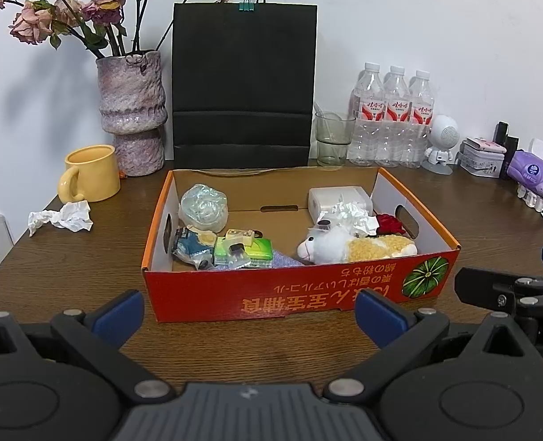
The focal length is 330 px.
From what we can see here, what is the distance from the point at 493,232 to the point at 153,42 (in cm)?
74.6

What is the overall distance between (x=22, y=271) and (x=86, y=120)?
0.427 metres

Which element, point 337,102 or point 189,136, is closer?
point 189,136

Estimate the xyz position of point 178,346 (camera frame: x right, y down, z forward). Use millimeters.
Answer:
(-87, 120, 291)

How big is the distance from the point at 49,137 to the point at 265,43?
551 mm

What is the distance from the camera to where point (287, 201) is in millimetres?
514

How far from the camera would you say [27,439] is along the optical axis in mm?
35

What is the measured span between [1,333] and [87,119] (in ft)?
2.356

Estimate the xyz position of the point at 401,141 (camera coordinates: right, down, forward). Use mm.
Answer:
(292, -173, 689)

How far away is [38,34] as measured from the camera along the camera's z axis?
34.6cm

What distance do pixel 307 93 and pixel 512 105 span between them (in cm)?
64.2

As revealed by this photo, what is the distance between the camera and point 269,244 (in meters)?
0.394

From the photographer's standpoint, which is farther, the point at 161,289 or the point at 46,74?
the point at 46,74

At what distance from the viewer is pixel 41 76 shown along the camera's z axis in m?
0.573

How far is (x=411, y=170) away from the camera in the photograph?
27.96 inches

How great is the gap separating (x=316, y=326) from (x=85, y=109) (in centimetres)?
66.0

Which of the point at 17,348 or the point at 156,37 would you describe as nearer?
the point at 17,348

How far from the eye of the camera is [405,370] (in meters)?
0.069

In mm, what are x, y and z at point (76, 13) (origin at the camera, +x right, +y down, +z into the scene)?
(-346, -374, 436)

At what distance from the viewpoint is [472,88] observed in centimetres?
68.1

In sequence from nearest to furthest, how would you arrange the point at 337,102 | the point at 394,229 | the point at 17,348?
the point at 17,348 → the point at 394,229 → the point at 337,102

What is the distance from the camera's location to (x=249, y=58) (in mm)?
524

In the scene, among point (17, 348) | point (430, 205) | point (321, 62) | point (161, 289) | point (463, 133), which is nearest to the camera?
point (17, 348)
